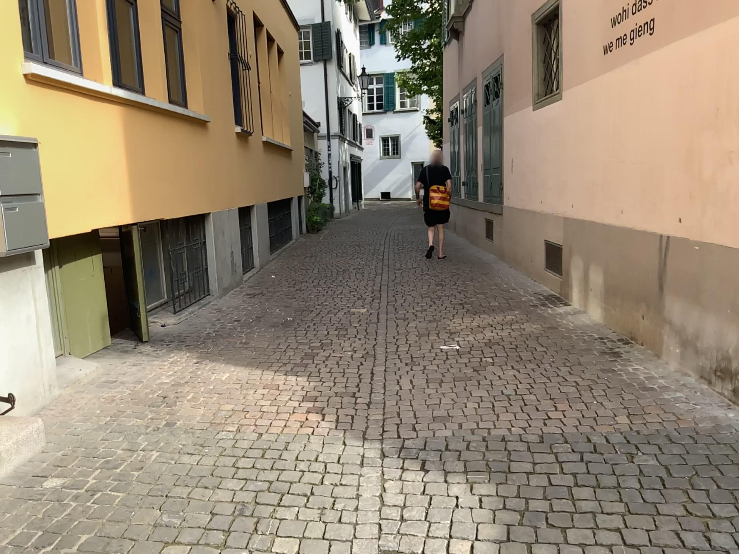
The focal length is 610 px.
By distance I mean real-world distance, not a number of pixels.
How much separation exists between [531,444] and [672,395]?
1.15 metres

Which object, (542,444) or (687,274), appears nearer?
(542,444)

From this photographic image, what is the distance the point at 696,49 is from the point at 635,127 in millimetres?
961

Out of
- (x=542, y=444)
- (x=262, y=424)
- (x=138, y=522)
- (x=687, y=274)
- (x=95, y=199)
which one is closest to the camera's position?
(x=138, y=522)

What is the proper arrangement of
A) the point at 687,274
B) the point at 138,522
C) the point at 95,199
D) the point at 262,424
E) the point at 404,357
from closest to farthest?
the point at 138,522
the point at 262,424
the point at 687,274
the point at 95,199
the point at 404,357

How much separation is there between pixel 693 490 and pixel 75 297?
3910mm

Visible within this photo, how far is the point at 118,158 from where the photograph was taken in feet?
15.4

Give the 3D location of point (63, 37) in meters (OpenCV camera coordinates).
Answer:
(-1.94, -1.55, 3.96)

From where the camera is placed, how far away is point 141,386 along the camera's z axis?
4.20 metres

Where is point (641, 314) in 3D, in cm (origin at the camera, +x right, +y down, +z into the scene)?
(215, 29, 475)

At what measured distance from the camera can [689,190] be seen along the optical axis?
392 centimetres

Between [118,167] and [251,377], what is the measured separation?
6.29ft

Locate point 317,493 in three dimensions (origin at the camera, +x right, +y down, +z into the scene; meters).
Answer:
(-0.21, 1.01, 2.86)

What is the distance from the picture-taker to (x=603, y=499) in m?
2.70

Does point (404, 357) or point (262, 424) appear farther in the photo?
point (404, 357)

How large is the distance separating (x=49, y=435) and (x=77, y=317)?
118 cm

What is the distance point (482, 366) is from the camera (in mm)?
4637

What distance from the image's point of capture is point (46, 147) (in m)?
4.00

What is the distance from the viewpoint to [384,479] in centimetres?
299

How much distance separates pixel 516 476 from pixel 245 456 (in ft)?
4.55

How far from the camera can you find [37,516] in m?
2.57

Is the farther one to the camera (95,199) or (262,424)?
(95,199)

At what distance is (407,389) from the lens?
423 centimetres
